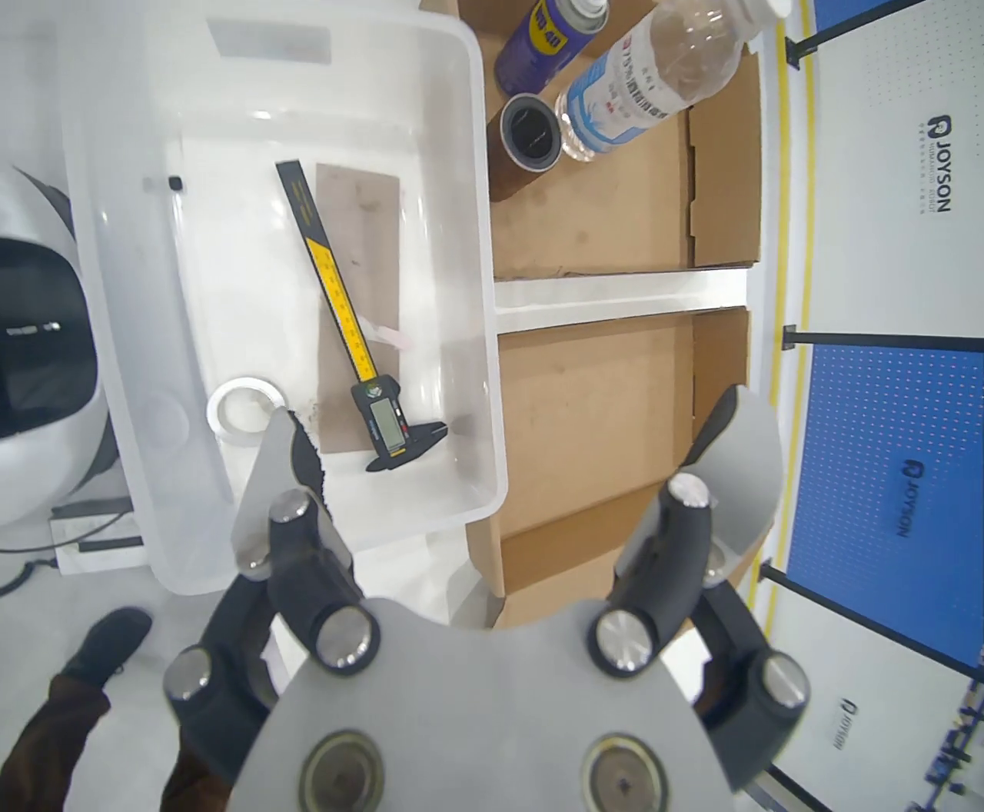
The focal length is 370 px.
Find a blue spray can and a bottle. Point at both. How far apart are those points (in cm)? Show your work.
Blue spray can: pixel (555, 32), depth: about 23.0 cm
Bottle: pixel (681, 54), depth: about 21.3 cm
Difference in the image plane: about 8.1 cm
Depth difference = 23.0 - 21.3 = 1.7 cm
Distance = sqrt(difference in the image plane^2 + depth difference^2) = sqrt(8.1^2 + 1.7^2) = 8.3 cm
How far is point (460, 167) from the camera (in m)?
0.23
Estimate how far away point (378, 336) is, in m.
0.29
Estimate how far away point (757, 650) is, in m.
0.07
